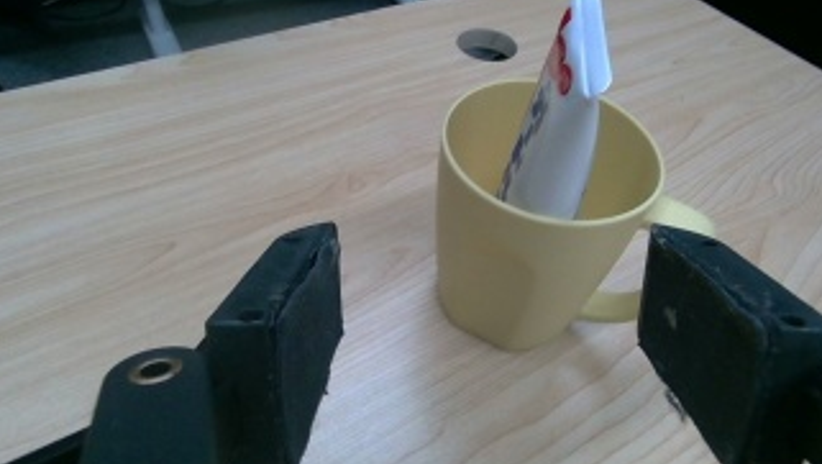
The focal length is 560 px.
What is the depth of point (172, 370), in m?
0.065
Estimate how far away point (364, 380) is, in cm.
25.2
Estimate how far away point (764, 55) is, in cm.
48.6
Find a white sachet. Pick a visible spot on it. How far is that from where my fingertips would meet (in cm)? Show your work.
Where the fingertips would meet: pixel (485, 270), depth ≈ 11.4 cm
White sachet: pixel (549, 167), depth ≈ 17.8 cm
Forward = object depth − fingertip depth = 17.8 − 11.4 = 6.4 cm
Right of the fingertips ≈ 2.6 cm
Down from the fingertips ≈ -2.9 cm
Straight-line distance = √(forward² + right² + down²) = √(6.4² + 2.6² + (-2.9)²) = 7.5 cm
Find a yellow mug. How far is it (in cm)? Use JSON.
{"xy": [526, 262], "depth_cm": 20.7}
